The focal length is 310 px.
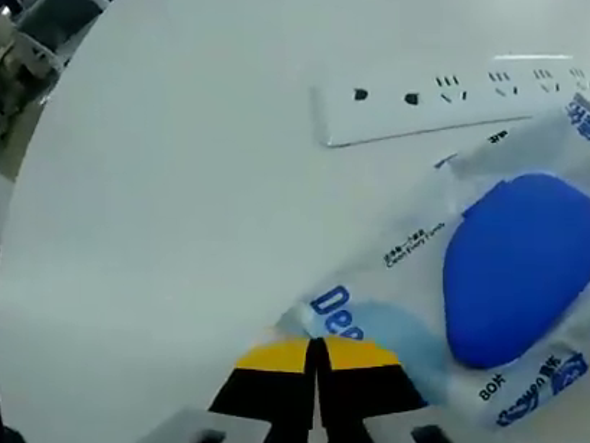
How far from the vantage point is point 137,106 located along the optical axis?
0.858 ft

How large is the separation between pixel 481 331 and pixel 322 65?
0.661 feet

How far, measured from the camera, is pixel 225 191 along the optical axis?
19.4cm

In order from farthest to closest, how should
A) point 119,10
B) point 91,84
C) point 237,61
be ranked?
1. point 119,10
2. point 91,84
3. point 237,61

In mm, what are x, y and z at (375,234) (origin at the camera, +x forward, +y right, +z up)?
(155, 42, -7)

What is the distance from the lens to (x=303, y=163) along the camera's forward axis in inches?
7.25

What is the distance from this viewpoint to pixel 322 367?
93 millimetres

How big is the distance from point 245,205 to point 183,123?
0.102 metres

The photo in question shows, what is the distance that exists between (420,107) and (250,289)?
0.152 m

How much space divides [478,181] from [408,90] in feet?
0.297

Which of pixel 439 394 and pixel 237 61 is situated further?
pixel 237 61

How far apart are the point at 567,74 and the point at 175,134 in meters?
0.322

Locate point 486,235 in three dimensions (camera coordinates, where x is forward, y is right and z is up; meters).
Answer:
(0.108, 0.078, -0.007)

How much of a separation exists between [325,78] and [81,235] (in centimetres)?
24.7

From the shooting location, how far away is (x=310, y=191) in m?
0.176

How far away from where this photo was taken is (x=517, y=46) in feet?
0.544

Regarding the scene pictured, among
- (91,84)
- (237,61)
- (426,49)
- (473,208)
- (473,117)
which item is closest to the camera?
(473,208)

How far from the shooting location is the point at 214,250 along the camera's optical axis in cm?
18.2

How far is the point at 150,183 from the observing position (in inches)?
8.59

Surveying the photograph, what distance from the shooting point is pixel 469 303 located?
10.2 centimetres

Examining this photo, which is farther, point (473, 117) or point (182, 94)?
point (182, 94)

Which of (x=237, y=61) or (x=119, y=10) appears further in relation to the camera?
(x=119, y=10)

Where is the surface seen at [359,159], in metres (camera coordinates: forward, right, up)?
(0.174, 0.038, 0.036)
